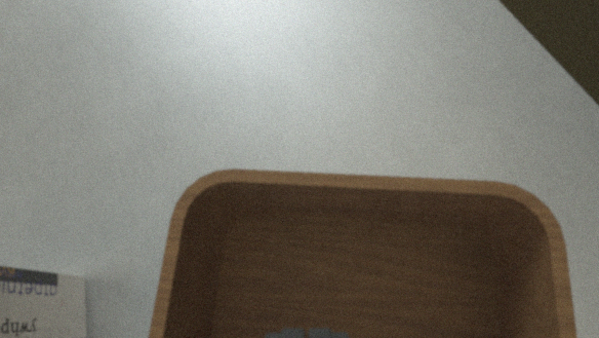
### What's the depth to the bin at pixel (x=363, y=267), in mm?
175 millimetres

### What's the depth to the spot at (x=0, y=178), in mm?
213 millimetres

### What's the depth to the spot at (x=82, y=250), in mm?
195 millimetres

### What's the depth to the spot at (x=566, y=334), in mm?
115 millimetres

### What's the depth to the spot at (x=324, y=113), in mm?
205 millimetres

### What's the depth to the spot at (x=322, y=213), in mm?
177 millimetres

